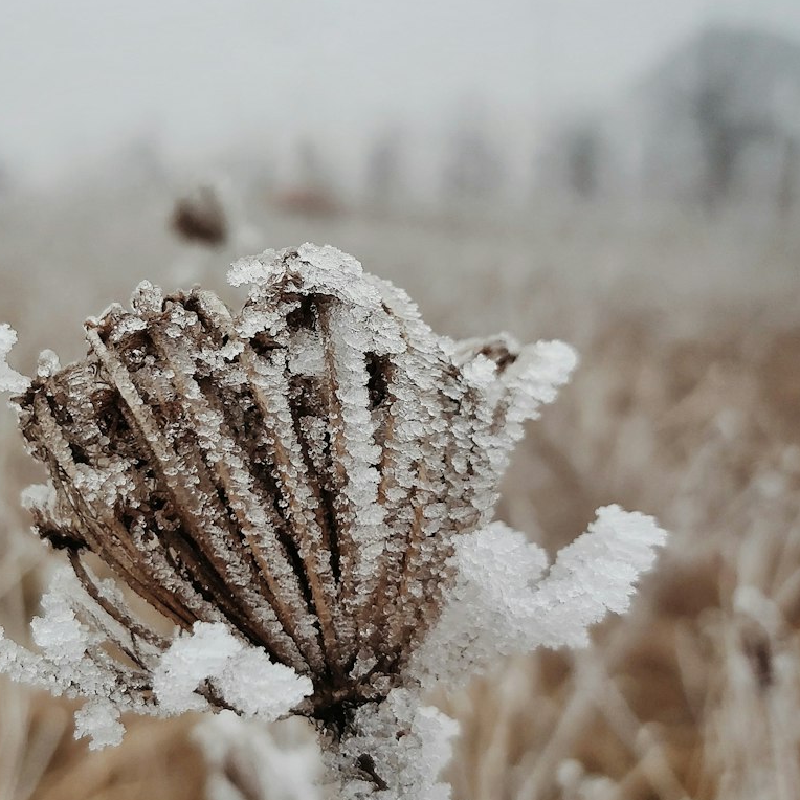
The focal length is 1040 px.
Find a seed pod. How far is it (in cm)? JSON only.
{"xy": [273, 462], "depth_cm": 7.4}
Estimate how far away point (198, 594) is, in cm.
7.7
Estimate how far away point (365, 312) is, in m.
0.075
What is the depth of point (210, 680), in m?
0.073
